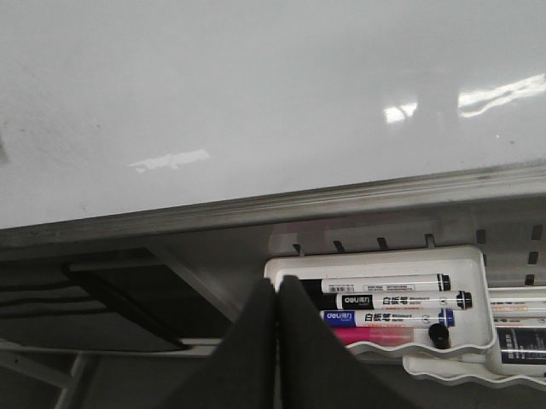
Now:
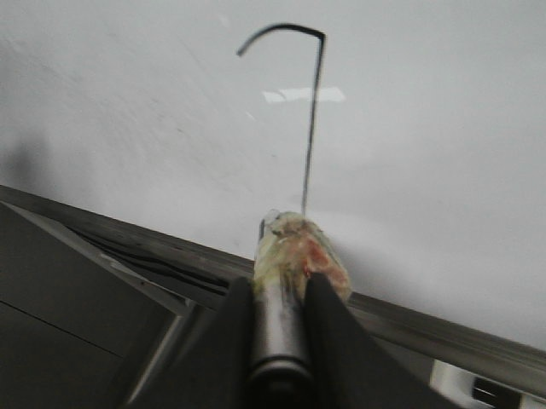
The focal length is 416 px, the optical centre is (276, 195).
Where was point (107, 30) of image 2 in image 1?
out of view
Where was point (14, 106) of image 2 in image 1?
out of view
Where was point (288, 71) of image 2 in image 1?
[95, 65]
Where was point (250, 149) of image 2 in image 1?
[80, 128]
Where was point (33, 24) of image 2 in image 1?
out of view
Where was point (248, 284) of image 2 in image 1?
on the gripper
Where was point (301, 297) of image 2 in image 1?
on the gripper
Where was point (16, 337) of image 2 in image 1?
out of view
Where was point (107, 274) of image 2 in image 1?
out of view
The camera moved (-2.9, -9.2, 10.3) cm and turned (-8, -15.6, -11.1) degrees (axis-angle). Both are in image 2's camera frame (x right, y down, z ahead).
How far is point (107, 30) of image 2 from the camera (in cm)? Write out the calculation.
Same point in image 1: out of view, so can't triangulate
Estimated depth ≈ 28.5 cm
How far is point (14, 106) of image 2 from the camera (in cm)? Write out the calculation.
Same point in image 1: out of view, so can't triangulate
Estimated depth ≈ 40.9 cm
